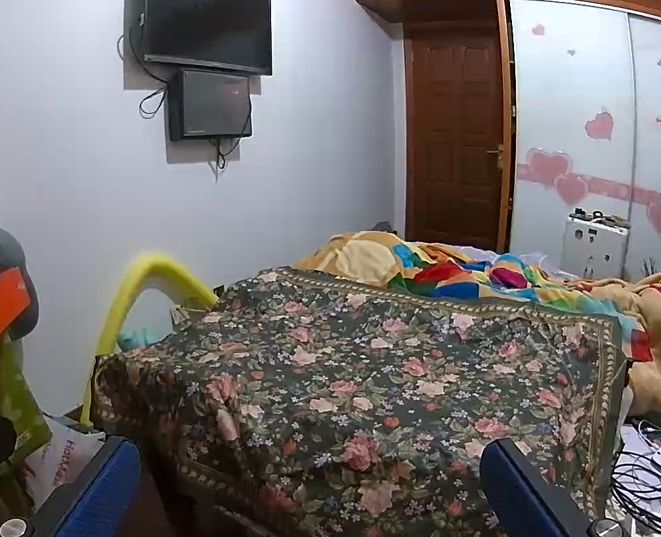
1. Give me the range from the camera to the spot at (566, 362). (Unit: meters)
I'd say 0.700 meters.
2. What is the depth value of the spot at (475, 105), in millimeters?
2756 millimeters.
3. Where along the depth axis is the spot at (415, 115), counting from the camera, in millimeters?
The spot at (415, 115) sits about 3038 millimeters away.
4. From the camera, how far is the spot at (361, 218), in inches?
Depth: 111.8 inches.
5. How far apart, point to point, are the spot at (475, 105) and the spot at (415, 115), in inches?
Roughly 19.7 inches in a straight line.
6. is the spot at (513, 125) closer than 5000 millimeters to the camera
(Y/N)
Y.
